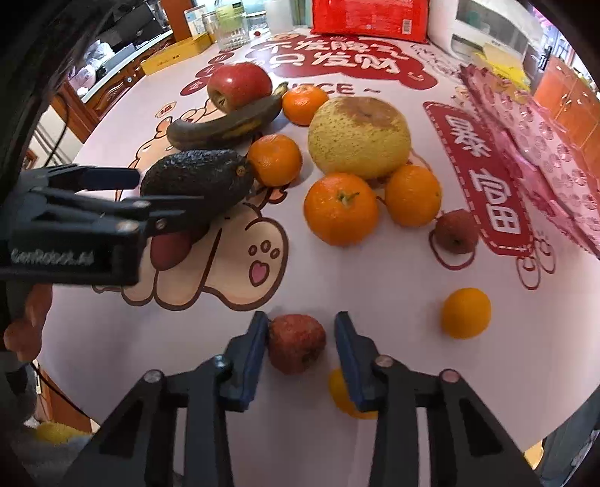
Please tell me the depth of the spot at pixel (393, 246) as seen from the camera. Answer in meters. approximately 0.144 m
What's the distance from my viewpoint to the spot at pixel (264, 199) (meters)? approximately 0.165 m
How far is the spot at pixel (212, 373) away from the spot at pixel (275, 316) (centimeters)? approximately 6.8 cm
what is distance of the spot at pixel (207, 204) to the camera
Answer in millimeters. approximately 129 mm
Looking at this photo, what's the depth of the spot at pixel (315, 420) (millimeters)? approximately 111 mm
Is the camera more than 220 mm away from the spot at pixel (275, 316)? no
